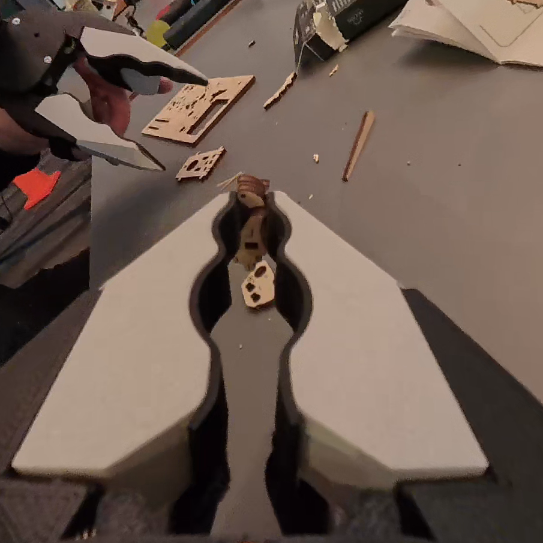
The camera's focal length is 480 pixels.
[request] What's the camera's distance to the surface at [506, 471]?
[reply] 2.6 inches
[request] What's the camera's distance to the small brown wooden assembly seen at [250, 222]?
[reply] 5.3 inches
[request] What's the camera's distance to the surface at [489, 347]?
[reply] 6.6 inches
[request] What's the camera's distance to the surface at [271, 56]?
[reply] 18.5 inches
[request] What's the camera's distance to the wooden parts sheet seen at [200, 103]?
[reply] 19.7 inches
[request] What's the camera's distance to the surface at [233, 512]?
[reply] 7.4 inches
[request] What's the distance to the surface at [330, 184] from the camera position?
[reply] 11.0 inches
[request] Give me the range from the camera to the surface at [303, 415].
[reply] 2.9 inches
